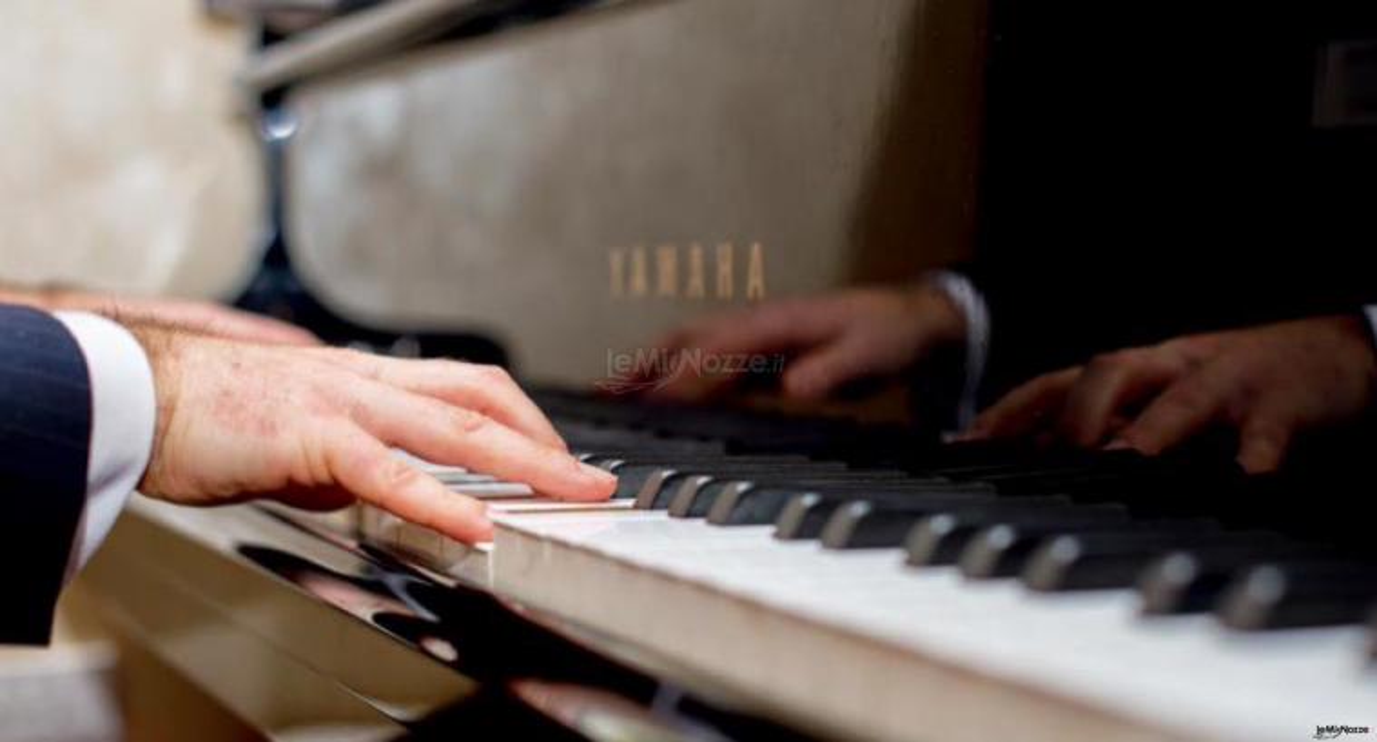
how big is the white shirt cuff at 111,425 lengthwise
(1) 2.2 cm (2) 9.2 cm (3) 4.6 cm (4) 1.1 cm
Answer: 2
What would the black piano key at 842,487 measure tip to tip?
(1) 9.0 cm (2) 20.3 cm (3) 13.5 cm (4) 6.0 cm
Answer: 1
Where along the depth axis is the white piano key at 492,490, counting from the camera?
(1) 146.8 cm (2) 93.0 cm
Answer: 2
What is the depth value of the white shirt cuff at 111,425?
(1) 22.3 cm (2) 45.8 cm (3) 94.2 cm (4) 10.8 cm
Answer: 3
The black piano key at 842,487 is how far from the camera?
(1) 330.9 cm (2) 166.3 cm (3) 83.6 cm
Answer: 3
